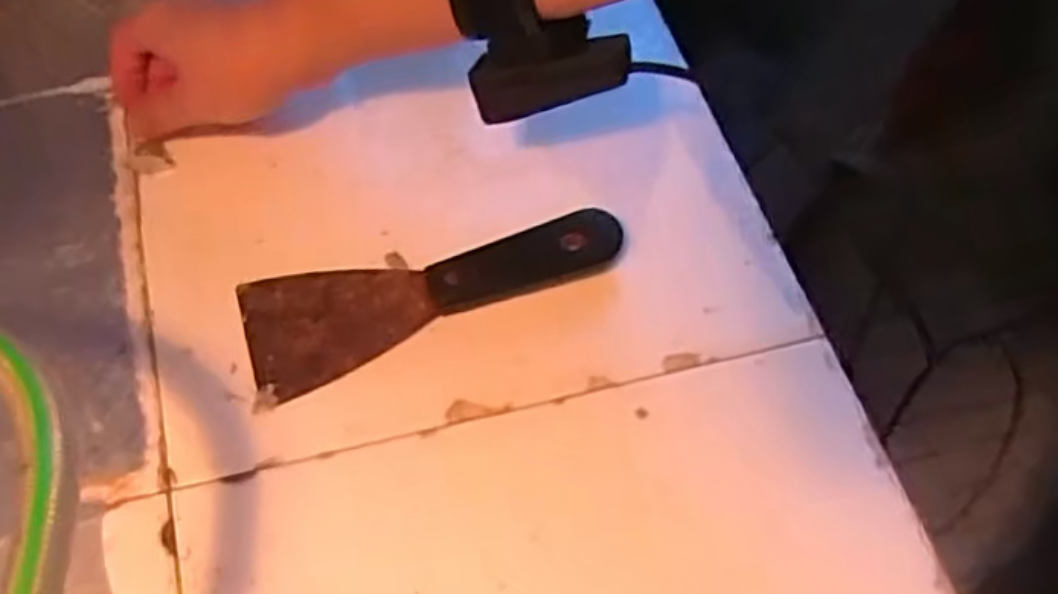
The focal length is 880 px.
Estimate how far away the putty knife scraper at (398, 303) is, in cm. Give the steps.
Opposite edges: (245, 344), (618, 259)
Real span ≈ 19.5 cm
Apparent span = sqrt((618 - 245)^2 + (344 - 259)^2) = 383 px
Depth = focal length * real span / apparent span = 880 * 19.5 / 383 = 44.8 cm
